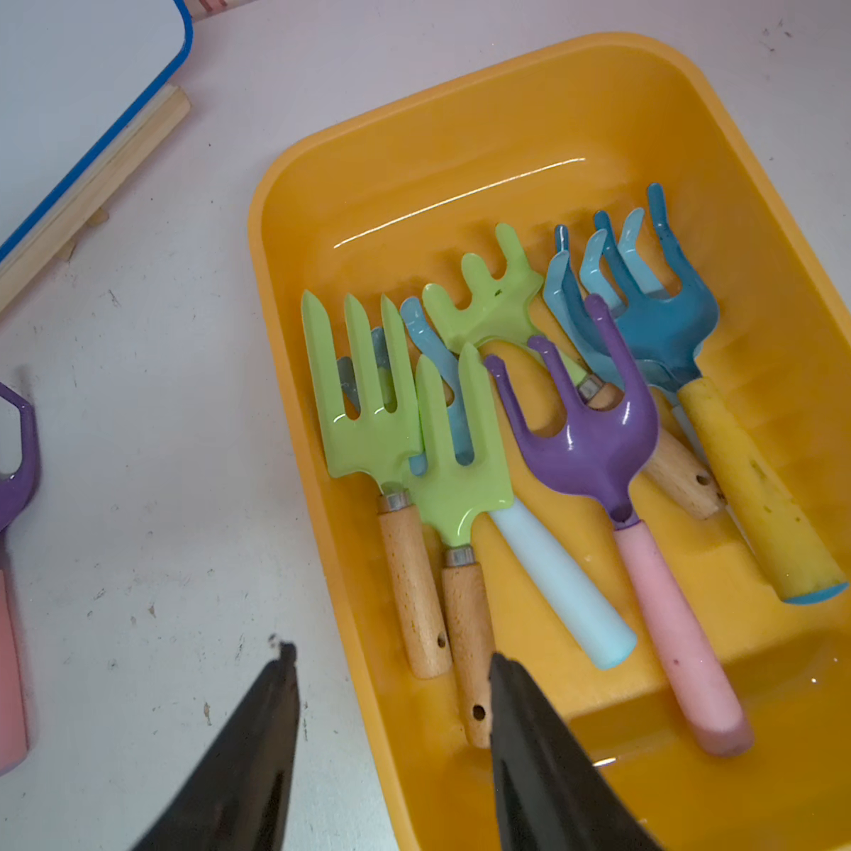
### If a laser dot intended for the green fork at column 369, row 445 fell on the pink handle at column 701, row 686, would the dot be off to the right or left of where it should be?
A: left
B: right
B: right

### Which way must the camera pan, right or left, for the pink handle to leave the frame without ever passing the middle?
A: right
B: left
B: left

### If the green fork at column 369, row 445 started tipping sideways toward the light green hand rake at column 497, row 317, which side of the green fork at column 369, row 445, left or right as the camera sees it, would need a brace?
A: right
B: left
A: right

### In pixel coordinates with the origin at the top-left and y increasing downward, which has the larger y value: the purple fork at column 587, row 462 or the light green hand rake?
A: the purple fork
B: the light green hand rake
A: the purple fork

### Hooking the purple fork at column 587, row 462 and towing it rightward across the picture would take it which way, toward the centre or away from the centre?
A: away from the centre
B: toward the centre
A: away from the centre

